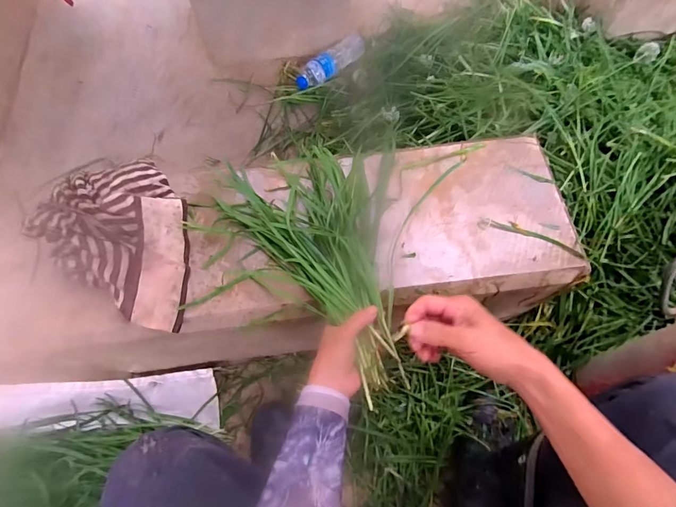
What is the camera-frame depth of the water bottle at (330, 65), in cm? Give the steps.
Opposite edges: (296, 84), (364, 41)
Actual span across the view ≈ 21.8 cm
Span in the image = √((364 - 296)² + (84 - 41)²) = 80 px
Focal length ≈ 390 px
Depth = focal length · actual span / span in the image = 390 · 21.8 / 80 = 106.3 cm
